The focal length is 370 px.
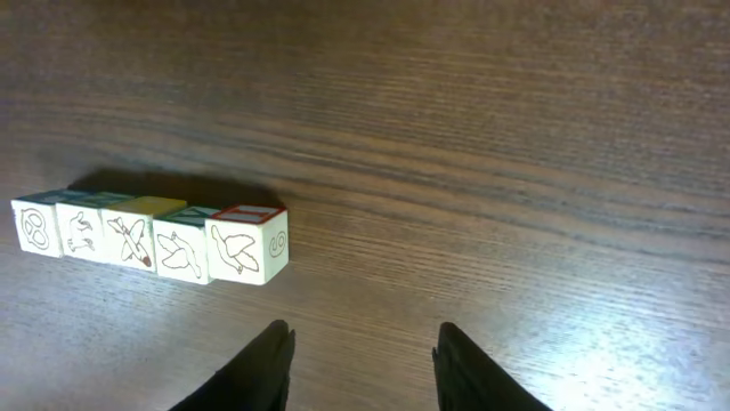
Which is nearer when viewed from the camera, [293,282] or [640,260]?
[640,260]

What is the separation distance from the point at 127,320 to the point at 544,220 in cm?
25.9

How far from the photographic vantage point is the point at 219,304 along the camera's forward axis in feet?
0.72

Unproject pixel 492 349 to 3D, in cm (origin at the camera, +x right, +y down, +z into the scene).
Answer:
(6.6, 7.3, 18.5)

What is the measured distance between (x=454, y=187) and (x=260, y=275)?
99 mm

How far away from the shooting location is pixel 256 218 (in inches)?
6.91

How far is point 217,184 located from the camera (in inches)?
7.90

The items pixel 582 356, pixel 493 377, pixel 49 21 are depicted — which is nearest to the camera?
pixel 493 377

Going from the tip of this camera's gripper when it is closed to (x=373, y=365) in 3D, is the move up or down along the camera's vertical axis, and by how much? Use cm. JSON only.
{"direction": "down", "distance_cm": 5.5}

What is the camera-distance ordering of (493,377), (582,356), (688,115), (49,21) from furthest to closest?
(49,21) > (582,356) > (688,115) > (493,377)

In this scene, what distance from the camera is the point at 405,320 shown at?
193 mm

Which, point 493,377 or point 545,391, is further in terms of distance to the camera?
point 545,391

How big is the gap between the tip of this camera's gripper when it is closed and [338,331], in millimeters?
116

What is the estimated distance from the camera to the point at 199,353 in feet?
0.77

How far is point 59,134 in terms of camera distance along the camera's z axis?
0.22m

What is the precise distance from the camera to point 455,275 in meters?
0.18

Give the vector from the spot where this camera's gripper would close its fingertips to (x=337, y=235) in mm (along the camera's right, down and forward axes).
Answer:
(-12, -19, 96)

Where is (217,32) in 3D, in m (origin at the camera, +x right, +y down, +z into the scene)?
(-0.071, -0.084, 0.180)

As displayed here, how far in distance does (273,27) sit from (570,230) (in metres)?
0.16

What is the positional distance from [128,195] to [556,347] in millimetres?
243

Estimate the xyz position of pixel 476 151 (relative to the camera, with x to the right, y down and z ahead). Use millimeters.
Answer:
(51, -24, 164)

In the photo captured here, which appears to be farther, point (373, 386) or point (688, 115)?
point (373, 386)

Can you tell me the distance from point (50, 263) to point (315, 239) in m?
0.20

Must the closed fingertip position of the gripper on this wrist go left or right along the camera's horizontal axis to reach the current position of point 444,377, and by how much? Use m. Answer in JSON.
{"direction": "right", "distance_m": 0.019}

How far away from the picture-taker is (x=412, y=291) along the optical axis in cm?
18.8

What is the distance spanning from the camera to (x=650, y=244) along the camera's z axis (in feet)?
0.51

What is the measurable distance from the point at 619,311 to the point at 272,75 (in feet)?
0.64
